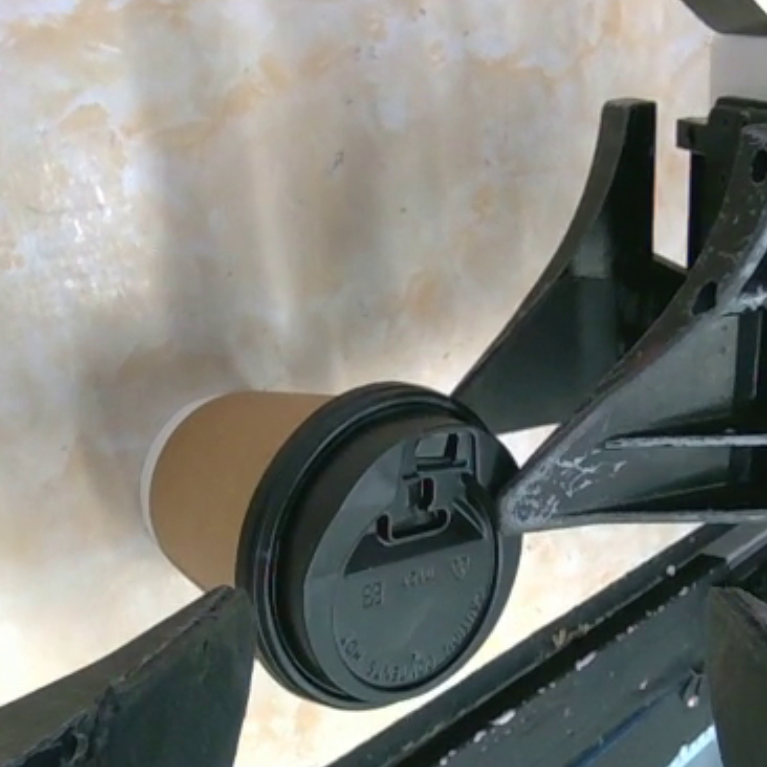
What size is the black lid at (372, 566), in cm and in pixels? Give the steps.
Real size ≈ 8.5 cm
Edge pixels: (321, 703), (437, 393)
Apparent size = √((437 - 321)² + (703 - 393)²) = 331 px
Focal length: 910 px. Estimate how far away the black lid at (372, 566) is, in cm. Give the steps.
Distance = focal length × real size / apparent size = 910 × 8.5 / 331 = 23.4 cm
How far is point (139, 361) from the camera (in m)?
0.277
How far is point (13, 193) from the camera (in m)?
0.242
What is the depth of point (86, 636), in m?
0.285
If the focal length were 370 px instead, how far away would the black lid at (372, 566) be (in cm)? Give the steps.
Distance = focal length × real size / apparent size = 370 × 8.5 / 331 = 9.5 cm
